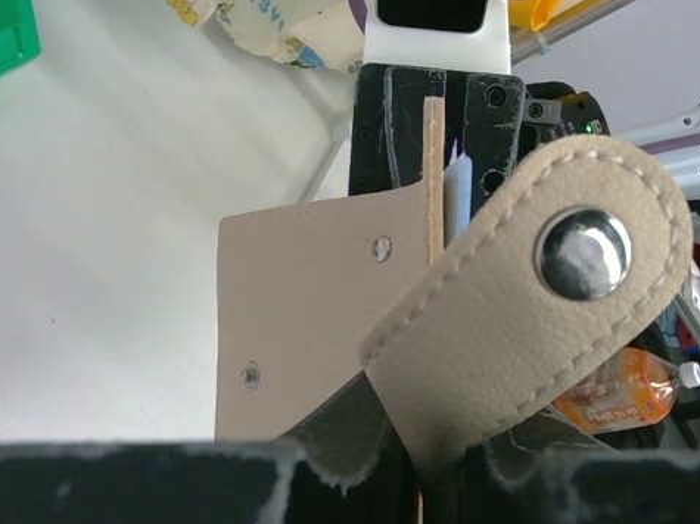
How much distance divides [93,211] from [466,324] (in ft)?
1.56

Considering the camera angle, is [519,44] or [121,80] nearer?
[121,80]

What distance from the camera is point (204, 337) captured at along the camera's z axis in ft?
1.75

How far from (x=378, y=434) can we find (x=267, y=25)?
54.4 centimetres

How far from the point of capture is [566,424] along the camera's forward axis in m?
0.08

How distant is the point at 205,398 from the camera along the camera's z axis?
519mm

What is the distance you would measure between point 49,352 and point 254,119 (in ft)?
0.97

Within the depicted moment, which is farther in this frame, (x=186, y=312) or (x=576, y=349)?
(x=186, y=312)

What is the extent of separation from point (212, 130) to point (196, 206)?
8.3 cm

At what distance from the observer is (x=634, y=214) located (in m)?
0.07

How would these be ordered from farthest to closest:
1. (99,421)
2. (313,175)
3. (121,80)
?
(313,175)
(121,80)
(99,421)

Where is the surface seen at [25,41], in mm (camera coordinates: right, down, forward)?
(-218, -150, 462)

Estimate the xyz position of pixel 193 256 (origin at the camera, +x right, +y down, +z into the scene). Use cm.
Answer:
(-12.6, -0.5, 54.9)

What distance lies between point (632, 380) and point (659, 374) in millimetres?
41

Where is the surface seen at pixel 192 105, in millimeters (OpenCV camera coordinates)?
(-140, -142, 597)

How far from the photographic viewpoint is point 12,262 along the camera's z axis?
1.487 ft

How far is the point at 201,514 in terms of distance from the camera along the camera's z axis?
3.4 centimetres

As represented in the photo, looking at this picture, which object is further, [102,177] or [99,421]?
[102,177]

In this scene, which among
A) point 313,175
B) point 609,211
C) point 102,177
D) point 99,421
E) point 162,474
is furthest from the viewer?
point 313,175

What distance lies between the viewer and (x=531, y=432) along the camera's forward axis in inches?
2.99

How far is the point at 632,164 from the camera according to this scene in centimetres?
6.6

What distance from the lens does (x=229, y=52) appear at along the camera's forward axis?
650mm

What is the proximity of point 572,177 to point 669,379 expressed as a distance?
840 mm
